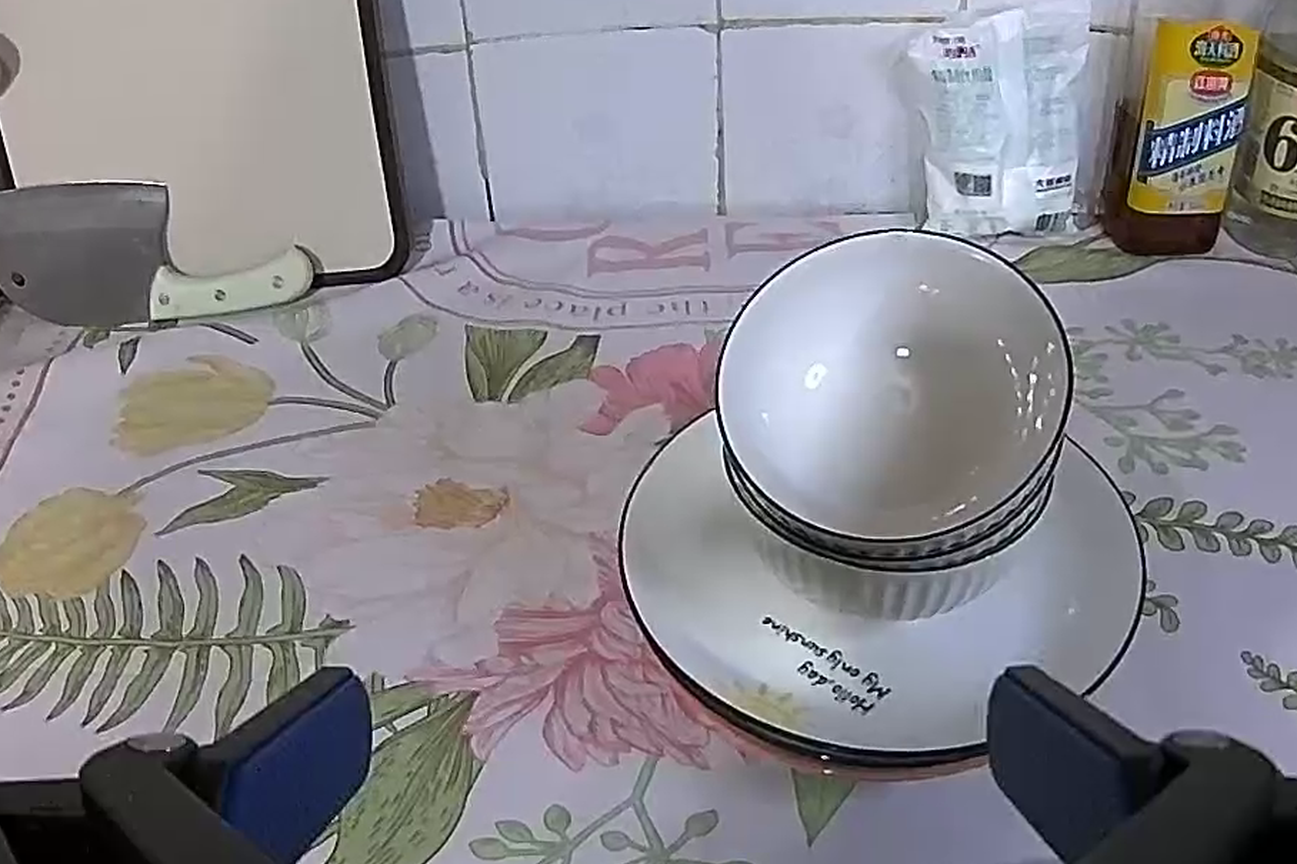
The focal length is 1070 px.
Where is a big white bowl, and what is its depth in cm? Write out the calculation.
Pixel: (897, 372)
Endpoints: (717, 387), (1070, 387)
Span in pixels = 1070 - 717 = 353 px
Real span ≈ 12.0 cm
Distance = focal length * real span / span in pixels = 1070 * 12.0 / 353 = 36.4 cm
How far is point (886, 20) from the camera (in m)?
0.607
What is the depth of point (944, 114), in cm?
60.1
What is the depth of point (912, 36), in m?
0.613
